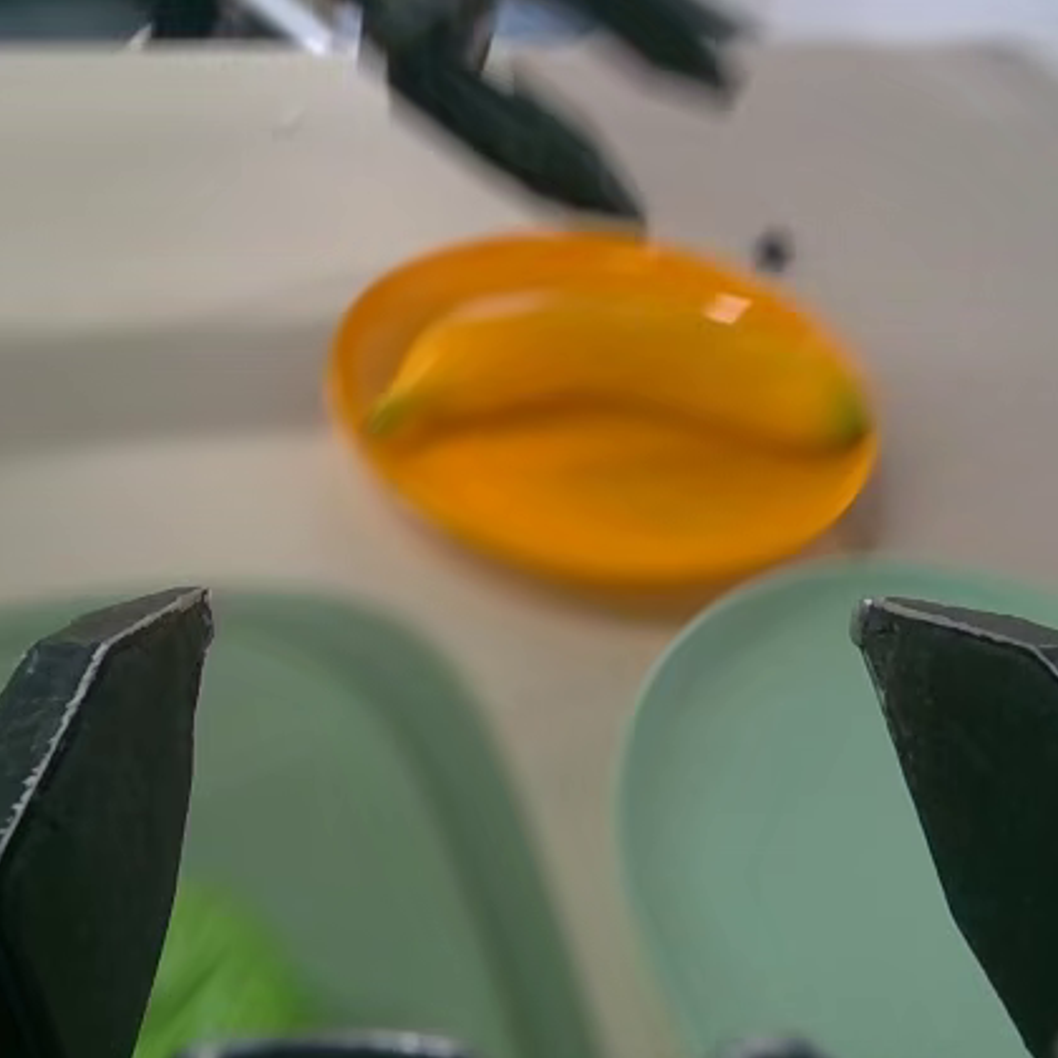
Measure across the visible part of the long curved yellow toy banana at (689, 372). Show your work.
True span ≈ 16.5 cm
Opposite edges: (403, 362), (851, 378)
Apparent span = √((851 - 403)² + (378 - 362)²) = 448 px
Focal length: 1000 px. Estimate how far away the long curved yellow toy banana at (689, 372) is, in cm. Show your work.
Depth = focal length · true span / apparent span = 1000 · 16.5 / 448 = 36.8 cm
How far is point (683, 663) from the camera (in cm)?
26.7
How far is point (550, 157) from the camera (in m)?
0.276
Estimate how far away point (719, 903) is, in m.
0.228
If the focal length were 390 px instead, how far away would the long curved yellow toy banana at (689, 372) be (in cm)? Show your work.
Depth = focal length · true span / apparent span = 390 · 16.5 / 448 = 14.4 cm
